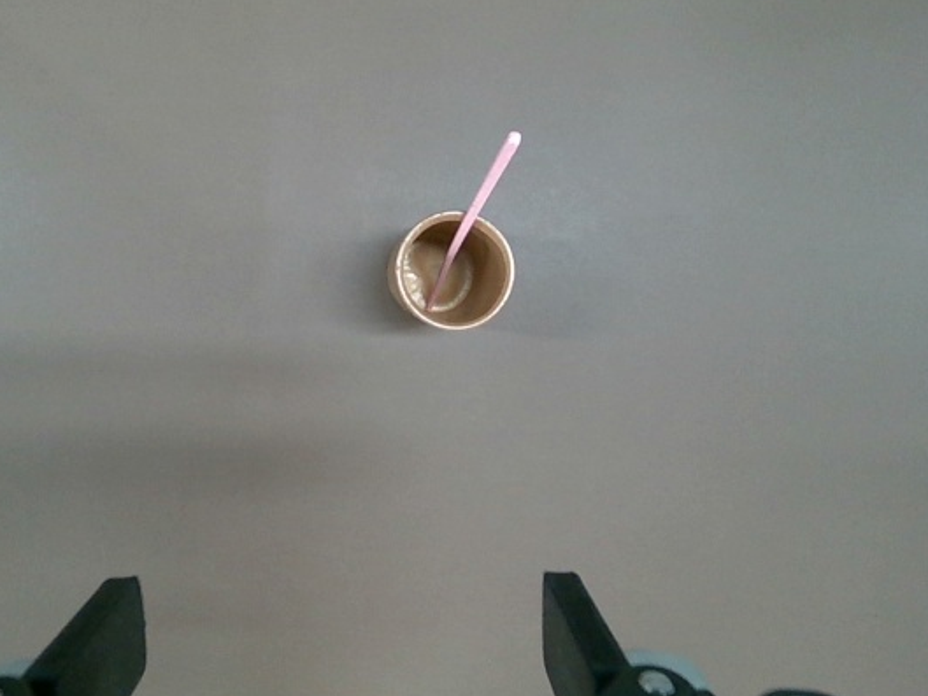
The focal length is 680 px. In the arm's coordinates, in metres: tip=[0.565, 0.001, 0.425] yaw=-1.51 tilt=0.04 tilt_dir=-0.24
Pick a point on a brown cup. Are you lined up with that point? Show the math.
Brown cup: at (479, 279)
Where the gripper would land: (365, 372)
Gap right in the image ≈ 0.093 m
Gap up in the image ≈ 0.079 m
Image right, in the arm's axes = (cos(yaw), sin(yaw)) = (cos(-1.51), sin(-1.51)) = (0.061, -0.998)
Image up, in the arm's axes = (-sin(yaw), cos(yaw)) = (0.998, 0.061)
Move = gap right × image right + gap up × image up = 0.093 × (0.061, -0.998) + 0.079 × (0.998, 0.061) = (0.085, -0.088) m
Goal = tip + move = (0.565, 0.001) + (0.085, -0.088) = (0.650, -0.087) m
Length of the move = √(0.085² + (-0.088)²) = 0.122 m
Lined up (within 0.02 m)? 0.122 ≥ 0.02, so no
